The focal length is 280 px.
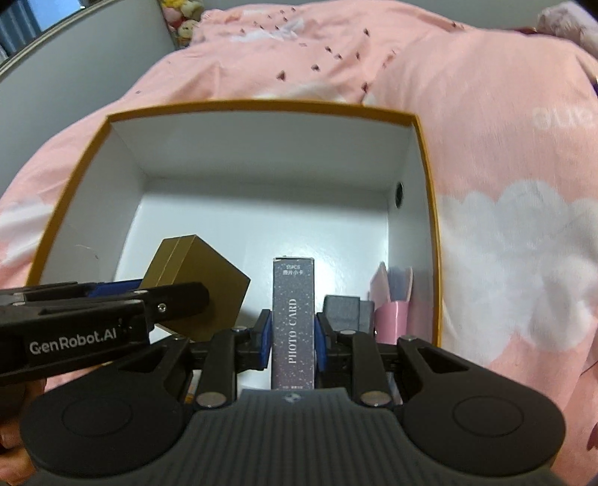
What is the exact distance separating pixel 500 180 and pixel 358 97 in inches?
9.74

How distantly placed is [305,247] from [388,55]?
323mm

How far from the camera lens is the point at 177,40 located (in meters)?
1.343

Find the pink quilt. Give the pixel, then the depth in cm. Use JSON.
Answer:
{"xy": [486, 131], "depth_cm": 14.4}

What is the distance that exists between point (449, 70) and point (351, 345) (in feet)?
0.826

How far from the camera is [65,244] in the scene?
0.191m

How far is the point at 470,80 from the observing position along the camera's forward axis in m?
0.163

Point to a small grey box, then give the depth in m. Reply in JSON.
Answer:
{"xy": [345, 312], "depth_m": 0.174}

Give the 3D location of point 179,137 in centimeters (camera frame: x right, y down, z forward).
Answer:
(-11.2, -11.2, 24.1)

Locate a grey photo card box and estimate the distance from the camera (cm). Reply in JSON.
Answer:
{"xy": [293, 321], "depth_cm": 12.8}

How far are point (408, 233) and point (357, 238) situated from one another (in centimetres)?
7.1

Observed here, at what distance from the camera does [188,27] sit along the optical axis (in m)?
1.250

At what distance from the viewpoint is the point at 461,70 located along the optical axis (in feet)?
0.573

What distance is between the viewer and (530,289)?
11.0cm

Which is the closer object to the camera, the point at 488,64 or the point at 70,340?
the point at 70,340

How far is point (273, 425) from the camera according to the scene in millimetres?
48

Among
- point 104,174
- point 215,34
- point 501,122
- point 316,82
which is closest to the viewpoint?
point 501,122

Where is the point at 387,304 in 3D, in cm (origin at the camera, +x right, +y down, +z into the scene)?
(6.0, 3.4, 17.2)

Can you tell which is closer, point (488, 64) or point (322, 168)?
point (488, 64)

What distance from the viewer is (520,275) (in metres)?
0.117
